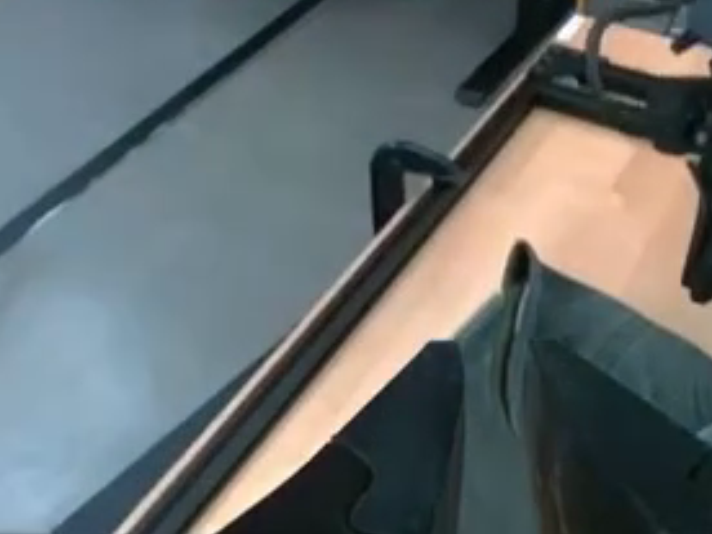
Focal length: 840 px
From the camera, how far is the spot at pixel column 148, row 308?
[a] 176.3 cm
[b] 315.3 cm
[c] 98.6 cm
a
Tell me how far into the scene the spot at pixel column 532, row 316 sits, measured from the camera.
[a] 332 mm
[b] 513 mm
b
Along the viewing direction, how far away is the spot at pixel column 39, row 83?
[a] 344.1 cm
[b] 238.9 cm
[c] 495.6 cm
b
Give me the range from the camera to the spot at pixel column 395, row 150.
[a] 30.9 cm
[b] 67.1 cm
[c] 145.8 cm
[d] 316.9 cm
b
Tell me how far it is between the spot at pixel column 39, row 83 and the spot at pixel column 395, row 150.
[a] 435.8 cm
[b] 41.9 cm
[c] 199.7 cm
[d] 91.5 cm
c
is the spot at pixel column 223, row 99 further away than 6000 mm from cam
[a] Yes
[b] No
b
